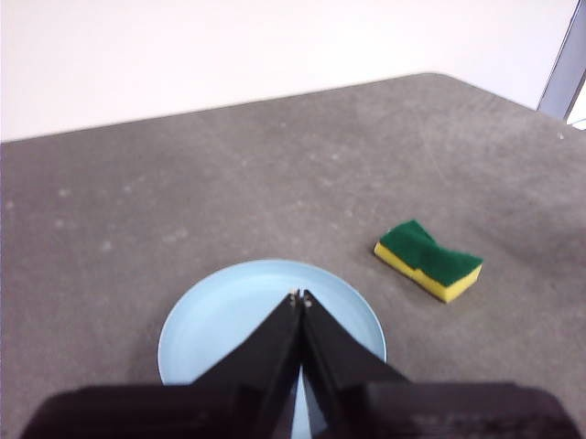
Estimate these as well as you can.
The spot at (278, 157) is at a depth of 27.4 inches.
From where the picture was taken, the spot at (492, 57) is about 48.7 inches away.
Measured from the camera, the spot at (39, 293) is 17.0 inches away.
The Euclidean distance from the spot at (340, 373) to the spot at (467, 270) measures 16.0 inches.
